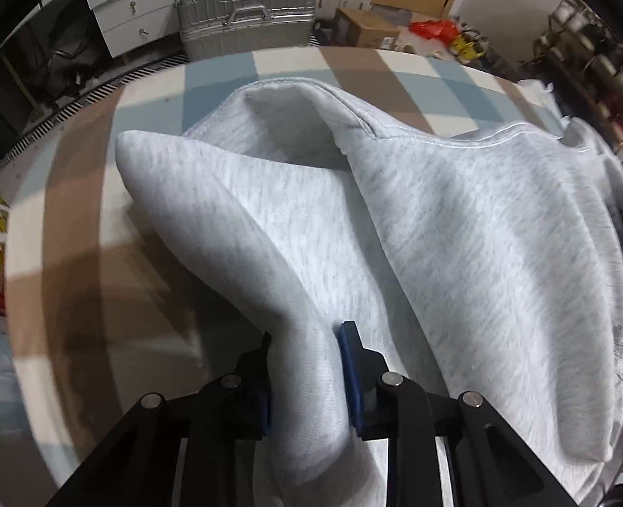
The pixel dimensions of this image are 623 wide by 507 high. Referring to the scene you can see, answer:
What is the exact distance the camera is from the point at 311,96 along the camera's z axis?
13.5 cm

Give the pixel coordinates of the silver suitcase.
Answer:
(245, 10)

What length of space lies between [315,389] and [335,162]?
0.131 m

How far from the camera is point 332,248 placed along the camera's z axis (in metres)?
0.149

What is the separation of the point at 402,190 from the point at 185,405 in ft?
0.484

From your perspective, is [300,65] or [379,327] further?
[300,65]

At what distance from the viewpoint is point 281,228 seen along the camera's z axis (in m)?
0.141

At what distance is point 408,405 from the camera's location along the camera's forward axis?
6.7 centimetres

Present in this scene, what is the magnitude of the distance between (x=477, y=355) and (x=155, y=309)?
17.9 centimetres

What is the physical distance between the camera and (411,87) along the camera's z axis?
21.2cm

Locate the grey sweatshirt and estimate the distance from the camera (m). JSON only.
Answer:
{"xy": [440, 236], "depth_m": 0.146}

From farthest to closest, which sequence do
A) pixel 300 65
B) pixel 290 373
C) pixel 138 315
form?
1. pixel 300 65
2. pixel 138 315
3. pixel 290 373

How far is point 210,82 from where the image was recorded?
18.1cm

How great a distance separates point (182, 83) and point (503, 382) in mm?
315

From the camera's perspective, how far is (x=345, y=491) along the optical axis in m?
0.068

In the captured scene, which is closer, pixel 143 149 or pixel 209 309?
pixel 143 149

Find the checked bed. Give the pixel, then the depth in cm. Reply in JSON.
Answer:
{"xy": [93, 236], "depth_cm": 13.2}

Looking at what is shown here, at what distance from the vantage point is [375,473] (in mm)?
75

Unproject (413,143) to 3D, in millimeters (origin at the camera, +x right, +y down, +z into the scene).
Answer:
(62, -67, 147)

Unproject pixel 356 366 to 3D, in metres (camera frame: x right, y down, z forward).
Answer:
(0.017, 0.043, 0.095)
